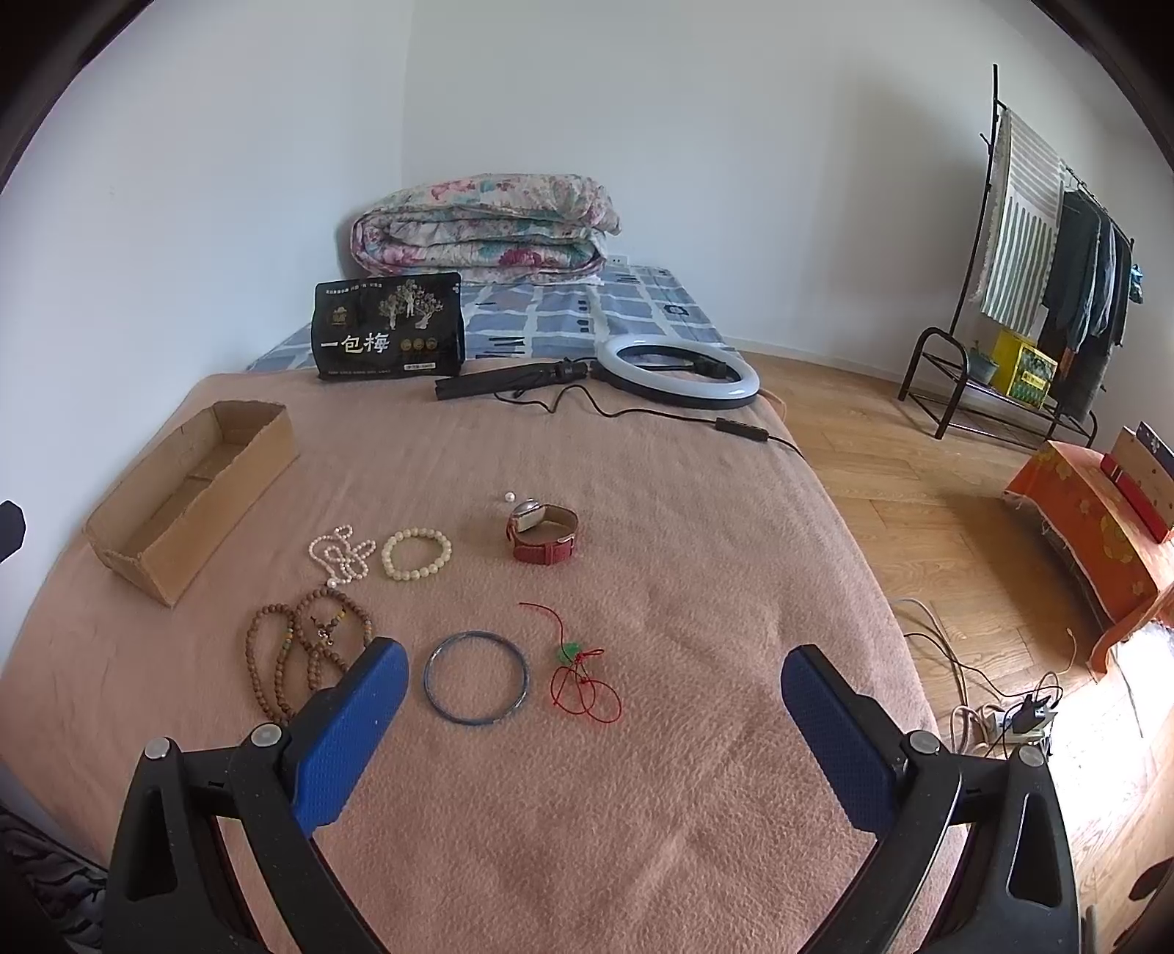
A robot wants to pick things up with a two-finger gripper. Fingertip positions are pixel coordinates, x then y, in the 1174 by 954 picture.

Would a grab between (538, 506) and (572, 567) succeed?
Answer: Yes

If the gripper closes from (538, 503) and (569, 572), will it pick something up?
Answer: Yes

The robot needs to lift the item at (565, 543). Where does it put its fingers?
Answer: [[492, 537], [591, 536]]

